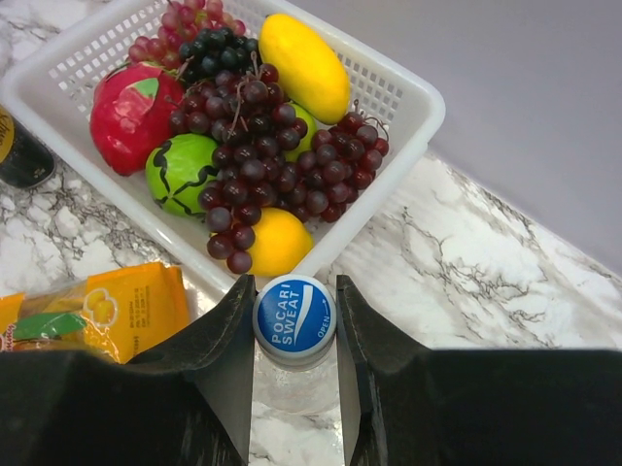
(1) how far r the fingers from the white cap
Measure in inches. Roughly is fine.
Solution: 1
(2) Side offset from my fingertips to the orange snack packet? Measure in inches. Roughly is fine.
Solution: left by 6
